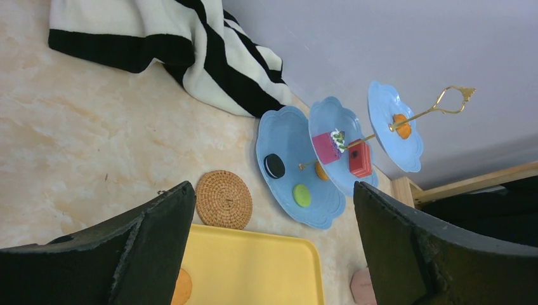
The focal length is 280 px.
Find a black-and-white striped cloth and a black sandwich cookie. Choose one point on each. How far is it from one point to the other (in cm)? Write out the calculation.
Black-and-white striped cloth: at (124, 34), depth ≈ 33.2 cm
Black sandwich cookie: at (275, 168), depth ≈ 50.0 cm
Gap in the image plane ≈ 25.5 cm
Depth gap = 50.0 - 33.2 = 16.8 cm
Distance = sqrt(gap in the image plane^2 + depth gap^2) = sqrt(25.5^2 + 16.8^2) = 30.5 cm
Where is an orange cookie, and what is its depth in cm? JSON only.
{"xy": [184, 283], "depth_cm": 31.2}
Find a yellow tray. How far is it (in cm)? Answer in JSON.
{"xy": [251, 268], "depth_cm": 39.0}
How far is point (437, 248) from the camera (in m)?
0.072
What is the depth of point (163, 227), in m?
0.107
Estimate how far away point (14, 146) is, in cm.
26.9
